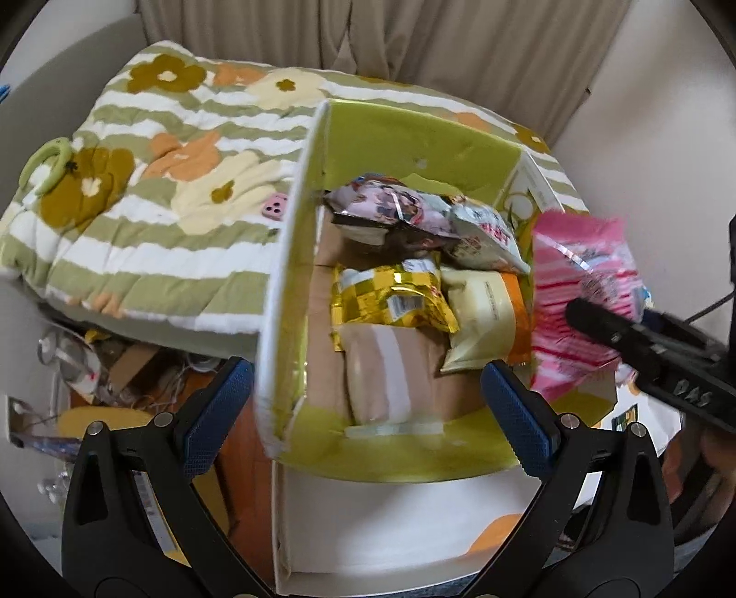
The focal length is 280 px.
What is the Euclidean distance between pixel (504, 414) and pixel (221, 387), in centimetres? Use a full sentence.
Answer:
The distance from pixel (504, 414) to pixel (221, 387) is 9.3 cm.
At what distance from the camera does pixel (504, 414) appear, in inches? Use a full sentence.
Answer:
The depth of pixel (504, 414) is 3.1 in.
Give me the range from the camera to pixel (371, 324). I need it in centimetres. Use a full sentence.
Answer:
The z-distance from the camera to pixel (371, 324) is 24.4 cm.
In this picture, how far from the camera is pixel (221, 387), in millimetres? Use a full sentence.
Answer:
The range from the camera to pixel (221, 387) is 76 mm.
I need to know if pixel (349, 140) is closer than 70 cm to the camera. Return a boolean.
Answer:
True
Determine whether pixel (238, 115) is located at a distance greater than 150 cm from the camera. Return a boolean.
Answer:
False
